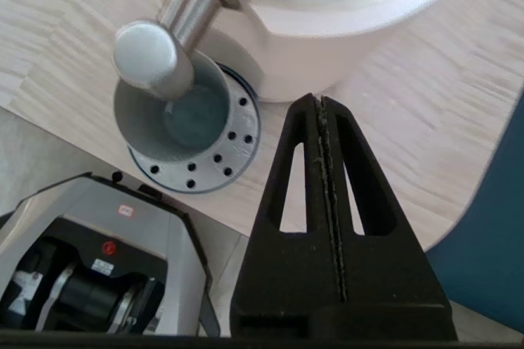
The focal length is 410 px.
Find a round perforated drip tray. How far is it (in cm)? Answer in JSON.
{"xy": [209, 130], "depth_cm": 25.4}
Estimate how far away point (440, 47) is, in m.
0.415
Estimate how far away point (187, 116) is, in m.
0.256
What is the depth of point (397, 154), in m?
0.403
